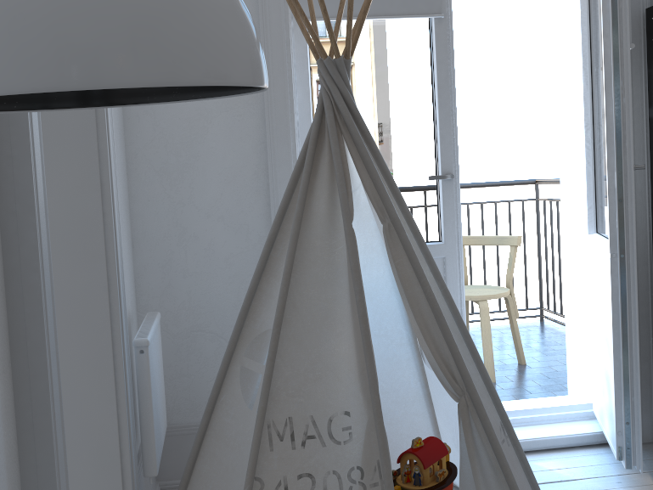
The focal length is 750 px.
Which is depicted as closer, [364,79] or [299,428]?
[299,428]

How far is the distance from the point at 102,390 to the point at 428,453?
3.39ft

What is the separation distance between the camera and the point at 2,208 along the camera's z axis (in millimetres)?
1047

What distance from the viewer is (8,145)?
3.42ft

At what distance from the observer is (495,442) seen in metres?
1.93

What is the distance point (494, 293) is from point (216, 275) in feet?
5.77

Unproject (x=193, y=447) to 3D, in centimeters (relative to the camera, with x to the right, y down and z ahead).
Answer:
(-38, 57, 213)

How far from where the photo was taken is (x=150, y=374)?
211 cm

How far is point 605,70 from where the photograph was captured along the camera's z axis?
2494mm

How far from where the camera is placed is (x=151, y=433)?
212cm

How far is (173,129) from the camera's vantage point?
2.69 metres

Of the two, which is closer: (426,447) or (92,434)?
(92,434)

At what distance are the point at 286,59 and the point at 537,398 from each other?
192 cm

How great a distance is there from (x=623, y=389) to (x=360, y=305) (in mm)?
1181

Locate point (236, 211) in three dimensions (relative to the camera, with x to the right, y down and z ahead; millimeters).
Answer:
(-330, -121, 2748)

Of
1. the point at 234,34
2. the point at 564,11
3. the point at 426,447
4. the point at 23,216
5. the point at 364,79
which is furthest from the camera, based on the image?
the point at 564,11

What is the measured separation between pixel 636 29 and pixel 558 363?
6.38 ft

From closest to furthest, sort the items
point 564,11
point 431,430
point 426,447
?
point 426,447 < point 431,430 < point 564,11

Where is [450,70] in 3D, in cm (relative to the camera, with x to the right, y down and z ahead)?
(49, -69, 296)

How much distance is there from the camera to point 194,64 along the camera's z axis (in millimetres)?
340

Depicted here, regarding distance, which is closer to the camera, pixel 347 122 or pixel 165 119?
pixel 347 122

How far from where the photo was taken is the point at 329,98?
2.08 meters

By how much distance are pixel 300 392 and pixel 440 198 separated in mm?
1306
